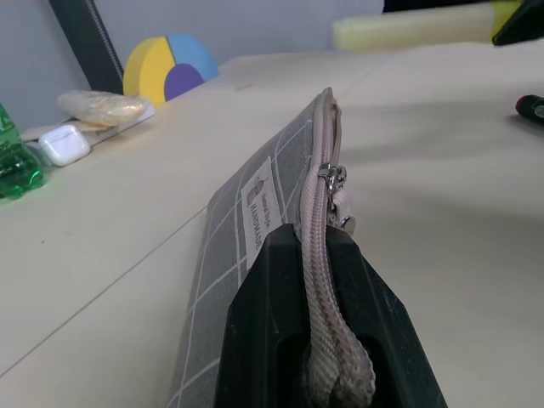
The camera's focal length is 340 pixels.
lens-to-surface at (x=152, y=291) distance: 20.9 centimeters
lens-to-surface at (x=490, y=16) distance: 17.0 centimeters
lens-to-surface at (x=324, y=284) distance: 6.5 centimeters
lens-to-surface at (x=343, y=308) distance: 6.2 centimeters
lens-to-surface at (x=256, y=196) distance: 15.8 centimeters
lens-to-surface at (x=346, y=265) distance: 6.9 centimeters
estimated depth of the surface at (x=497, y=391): 12.1 centimeters
